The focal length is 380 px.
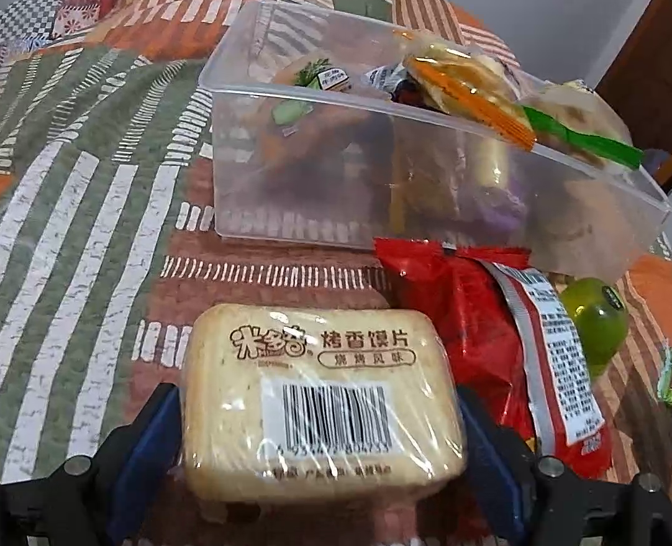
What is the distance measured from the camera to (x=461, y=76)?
11.9 cm

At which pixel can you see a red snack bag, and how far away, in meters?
(489, 345), 0.115 meters

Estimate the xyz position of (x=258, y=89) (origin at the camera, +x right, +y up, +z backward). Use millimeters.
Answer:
(-23, 56, -106)

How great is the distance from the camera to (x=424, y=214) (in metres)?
0.157

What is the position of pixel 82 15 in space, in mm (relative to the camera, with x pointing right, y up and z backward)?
(-536, 569, -546)

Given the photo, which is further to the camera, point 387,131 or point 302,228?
point 302,228

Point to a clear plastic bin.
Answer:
(253,184)

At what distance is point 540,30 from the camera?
1421mm

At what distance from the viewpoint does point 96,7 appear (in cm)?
55.4

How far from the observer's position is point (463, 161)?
13.3 cm

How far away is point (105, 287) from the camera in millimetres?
136

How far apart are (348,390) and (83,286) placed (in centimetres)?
11.8

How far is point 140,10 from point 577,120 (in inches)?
18.48

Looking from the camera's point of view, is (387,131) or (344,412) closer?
(344,412)

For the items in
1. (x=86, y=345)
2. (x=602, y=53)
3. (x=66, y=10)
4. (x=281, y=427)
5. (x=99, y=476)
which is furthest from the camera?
(x=602, y=53)

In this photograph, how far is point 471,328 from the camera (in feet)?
0.390

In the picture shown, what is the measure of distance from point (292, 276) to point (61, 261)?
10.5cm

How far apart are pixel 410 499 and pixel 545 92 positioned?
0.647 feet

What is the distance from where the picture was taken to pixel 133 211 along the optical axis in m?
0.162
